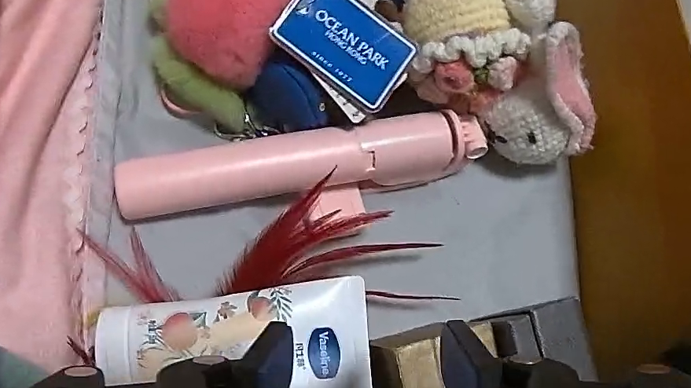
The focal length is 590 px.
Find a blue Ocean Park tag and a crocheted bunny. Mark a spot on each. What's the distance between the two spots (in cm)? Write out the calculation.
Blue Ocean Park tag: at (342, 42), depth ≈ 25.0 cm
Crocheted bunny: at (519, 81), depth ≈ 27.5 cm
Gap across the image ≈ 8.5 cm
Depth gap = 27.5 - 25.0 = 2.5 cm
Straight-line distance = √(gap across the image² + depth gap²) = √(8.5² + 2.5²) = 8.9 cm
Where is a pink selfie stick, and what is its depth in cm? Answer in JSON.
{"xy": [291, 167], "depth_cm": 26.1}
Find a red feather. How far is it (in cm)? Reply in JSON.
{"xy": [291, 238], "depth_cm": 25.1}
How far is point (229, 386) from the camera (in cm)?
10.2
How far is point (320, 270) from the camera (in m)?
0.271
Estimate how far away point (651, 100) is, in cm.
25.6
